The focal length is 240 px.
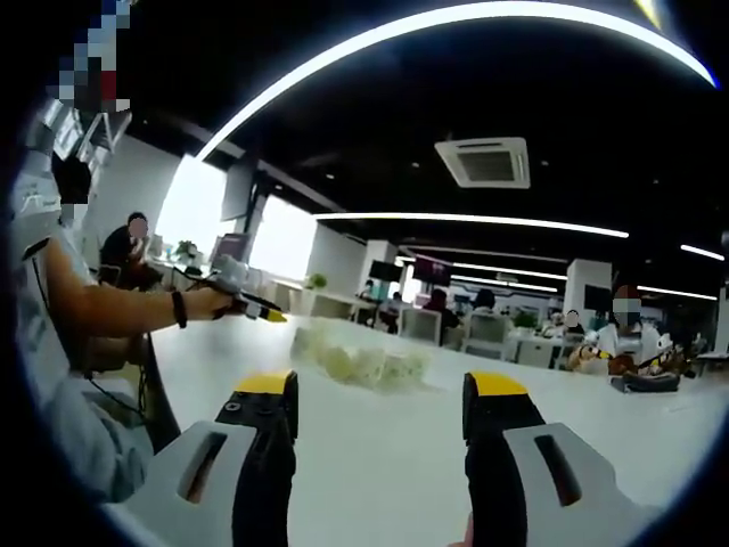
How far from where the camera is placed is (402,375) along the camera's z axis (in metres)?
0.507

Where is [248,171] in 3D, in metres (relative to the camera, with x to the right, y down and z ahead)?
(-0.608, -0.449, 0.975)

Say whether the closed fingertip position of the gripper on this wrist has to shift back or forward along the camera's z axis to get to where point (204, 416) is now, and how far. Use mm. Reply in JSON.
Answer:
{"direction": "forward", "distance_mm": 83}

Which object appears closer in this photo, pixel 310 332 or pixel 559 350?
pixel 310 332

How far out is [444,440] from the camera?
0.301 m

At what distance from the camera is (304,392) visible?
1.309ft

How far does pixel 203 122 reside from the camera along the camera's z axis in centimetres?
263.6

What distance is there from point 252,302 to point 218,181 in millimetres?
4941

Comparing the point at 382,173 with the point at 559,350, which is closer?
the point at 559,350

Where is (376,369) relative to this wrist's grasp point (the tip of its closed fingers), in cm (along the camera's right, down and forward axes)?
(-1.1, 17.5, 37.4)

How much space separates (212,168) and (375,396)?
5262 millimetres

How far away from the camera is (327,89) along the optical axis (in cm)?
211.1

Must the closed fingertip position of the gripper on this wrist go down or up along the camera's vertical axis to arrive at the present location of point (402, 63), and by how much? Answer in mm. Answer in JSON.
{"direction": "up", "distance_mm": 1896}

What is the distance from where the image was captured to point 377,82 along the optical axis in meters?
1.920

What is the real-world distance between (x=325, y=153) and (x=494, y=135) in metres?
2.512

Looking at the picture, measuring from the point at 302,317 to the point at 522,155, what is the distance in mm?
2394

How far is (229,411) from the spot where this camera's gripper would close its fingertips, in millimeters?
91

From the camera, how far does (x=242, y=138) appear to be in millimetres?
3178

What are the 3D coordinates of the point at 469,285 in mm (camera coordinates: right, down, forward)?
(2275, 481, 5583)

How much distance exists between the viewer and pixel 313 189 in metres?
4.754

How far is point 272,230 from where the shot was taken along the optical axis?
5.298m

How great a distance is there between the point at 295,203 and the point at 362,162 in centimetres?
275.0

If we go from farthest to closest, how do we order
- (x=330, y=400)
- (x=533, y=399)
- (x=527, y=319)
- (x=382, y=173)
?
(x=382, y=173), (x=527, y=319), (x=533, y=399), (x=330, y=400)

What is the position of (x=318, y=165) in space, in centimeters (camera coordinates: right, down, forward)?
(-99.9, -171.8, 382.6)

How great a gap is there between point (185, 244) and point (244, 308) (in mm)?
2639

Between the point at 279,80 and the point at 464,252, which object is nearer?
the point at 279,80

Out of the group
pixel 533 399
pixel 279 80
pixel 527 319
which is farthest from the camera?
pixel 527 319
